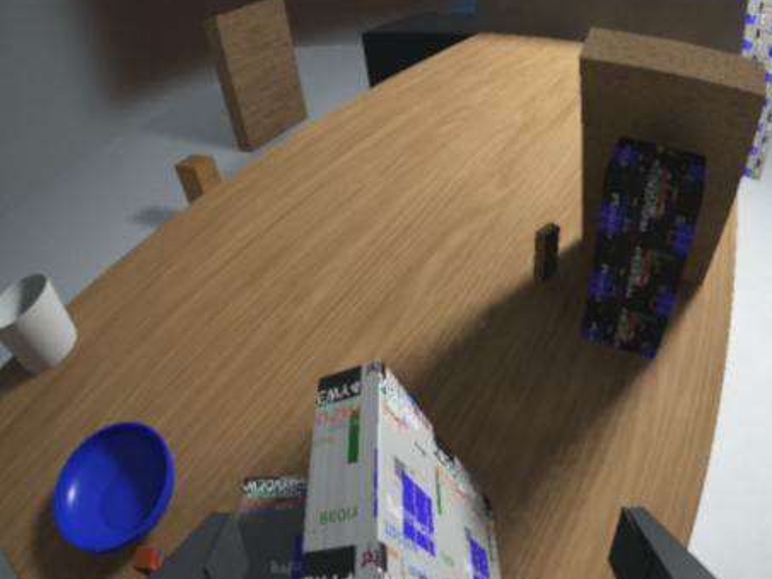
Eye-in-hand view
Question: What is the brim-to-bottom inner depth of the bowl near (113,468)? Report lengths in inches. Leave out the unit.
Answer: 1.2

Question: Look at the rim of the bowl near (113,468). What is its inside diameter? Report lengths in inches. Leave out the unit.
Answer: 4.6

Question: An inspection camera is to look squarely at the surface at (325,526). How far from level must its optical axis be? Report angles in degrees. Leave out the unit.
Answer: 72

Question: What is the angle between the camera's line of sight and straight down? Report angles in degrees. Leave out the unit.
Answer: 50

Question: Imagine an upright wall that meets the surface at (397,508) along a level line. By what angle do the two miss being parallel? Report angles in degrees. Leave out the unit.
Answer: 18

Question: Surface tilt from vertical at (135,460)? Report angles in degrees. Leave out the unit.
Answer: 65

